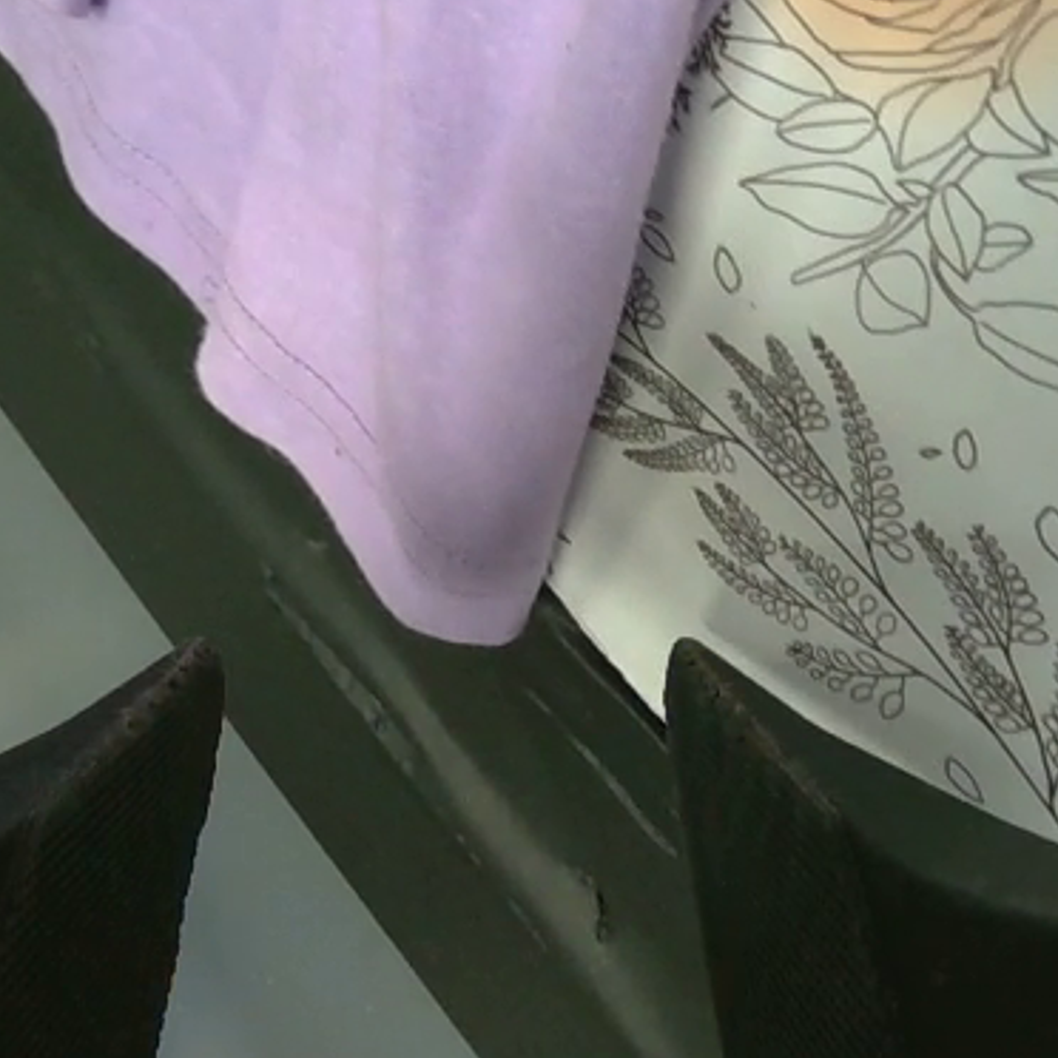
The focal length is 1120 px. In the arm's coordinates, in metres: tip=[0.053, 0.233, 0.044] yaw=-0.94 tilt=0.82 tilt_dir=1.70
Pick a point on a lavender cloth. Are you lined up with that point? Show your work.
Lavender cloth: pixel (351, 66)
Where the gripper would land, going straight down: (593, 565)
Gap right in the image ≈ -0.041 m
Gap up in the image ≈ 0.069 m
Image right, in the arm's axes = (cos(yaw), sin(yaw)) = (cos(-0.94), sin(-0.94)) = (0.590, -0.808)
Image up, in the arm's axes = (-sin(yaw), cos(yaw)) = (0.808, 0.590)
Move = gap right × image right + gap up × image up = -0.041 × (0.590, -0.808) + 0.069 × (0.808, 0.590) = (0.032, 0.074) m
Goal = tip + move = (0.053, 0.233) + (0.032, 0.074) = (0.085, 0.307) m
Length of the move = √(0.032² + 0.074²) = 0.081 m
Lined up (within 0.02 m)? 0.081 ≥ 0.02, so no
